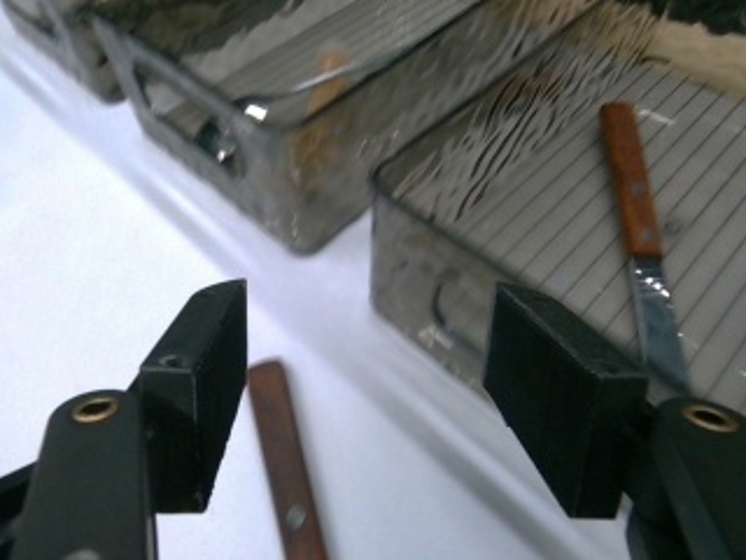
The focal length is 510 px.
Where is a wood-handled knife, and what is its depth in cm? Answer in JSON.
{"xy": [639, 234], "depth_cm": 22.3}
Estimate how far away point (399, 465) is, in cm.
18.6
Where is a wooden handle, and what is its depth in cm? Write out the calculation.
Pixel: (283, 460)
Edges: (264, 467), (305, 458)
Apparent size = sqrt((305 - 264)**2 + (467 - 458)**2) = 42 px
Actual size ~ 1.6 cm
Distance = focal length * actual size / apparent size = 510 * 1.6 / 42 = 19.4 cm
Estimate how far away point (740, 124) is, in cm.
27.0
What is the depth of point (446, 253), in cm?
15.2
